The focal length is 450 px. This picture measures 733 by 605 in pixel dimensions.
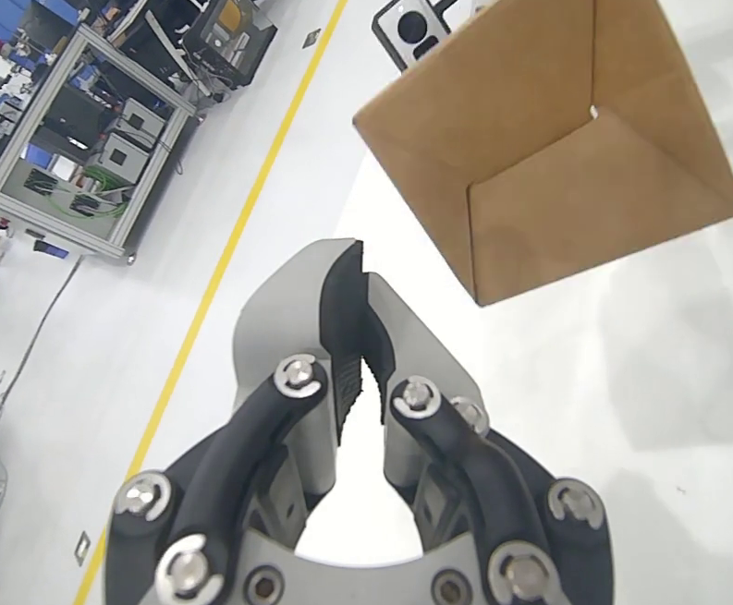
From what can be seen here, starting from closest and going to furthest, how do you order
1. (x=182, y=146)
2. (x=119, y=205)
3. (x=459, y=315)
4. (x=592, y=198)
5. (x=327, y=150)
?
1. (x=592, y=198)
2. (x=459, y=315)
3. (x=327, y=150)
4. (x=119, y=205)
5. (x=182, y=146)

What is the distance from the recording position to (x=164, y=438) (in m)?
1.927

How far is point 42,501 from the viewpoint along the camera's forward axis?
2480 mm

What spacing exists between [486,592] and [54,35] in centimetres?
391.3

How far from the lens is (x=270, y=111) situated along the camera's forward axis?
244.3 centimetres

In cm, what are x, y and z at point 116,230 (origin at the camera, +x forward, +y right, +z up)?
(279.1, -163.3, 46.7)

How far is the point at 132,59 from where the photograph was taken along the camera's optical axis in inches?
110.02

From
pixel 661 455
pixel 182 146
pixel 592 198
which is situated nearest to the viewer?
pixel 592 198

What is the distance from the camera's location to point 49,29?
2.756 meters

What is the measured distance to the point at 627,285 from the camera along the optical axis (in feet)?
1.263

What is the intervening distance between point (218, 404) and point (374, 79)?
1547 mm

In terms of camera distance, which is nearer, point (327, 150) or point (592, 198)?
point (592, 198)

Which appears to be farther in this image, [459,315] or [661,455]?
[459,315]

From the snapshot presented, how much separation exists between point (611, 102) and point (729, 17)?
0.466 m

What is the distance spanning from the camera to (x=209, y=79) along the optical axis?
2.889 meters

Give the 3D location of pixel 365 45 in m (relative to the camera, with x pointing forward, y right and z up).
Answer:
(2.084, -0.003, 1.257)

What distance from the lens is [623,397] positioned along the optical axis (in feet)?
1.176

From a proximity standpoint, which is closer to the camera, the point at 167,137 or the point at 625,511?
the point at 625,511

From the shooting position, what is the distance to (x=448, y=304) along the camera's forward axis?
492mm

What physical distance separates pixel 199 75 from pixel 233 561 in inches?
133.31

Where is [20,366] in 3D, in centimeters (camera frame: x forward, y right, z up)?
(361.0, -293.7, -54.9)

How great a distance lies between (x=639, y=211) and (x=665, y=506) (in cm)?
29.4

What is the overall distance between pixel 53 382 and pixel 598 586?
12.184 feet
